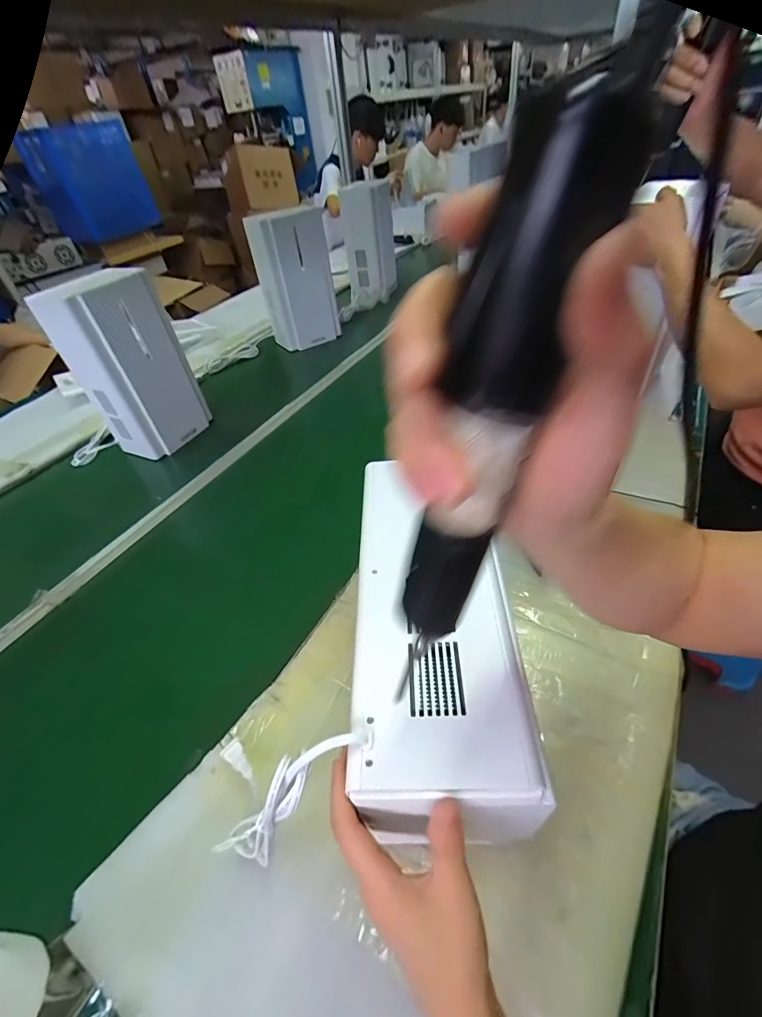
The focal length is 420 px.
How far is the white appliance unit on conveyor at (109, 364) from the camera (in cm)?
92.6
